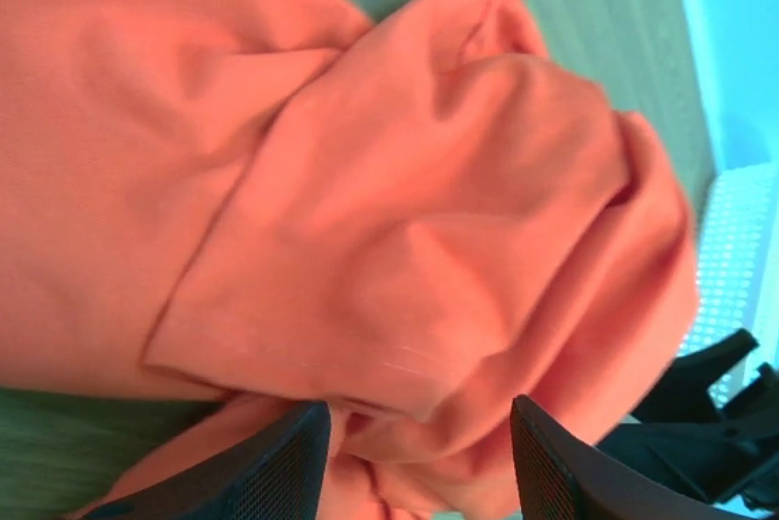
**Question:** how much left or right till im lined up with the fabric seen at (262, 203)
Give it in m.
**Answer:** 0.042 m left

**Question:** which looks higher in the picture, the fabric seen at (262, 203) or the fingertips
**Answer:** the fabric seen at (262, 203)

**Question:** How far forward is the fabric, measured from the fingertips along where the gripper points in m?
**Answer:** 0.040 m

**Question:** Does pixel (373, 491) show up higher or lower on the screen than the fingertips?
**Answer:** lower

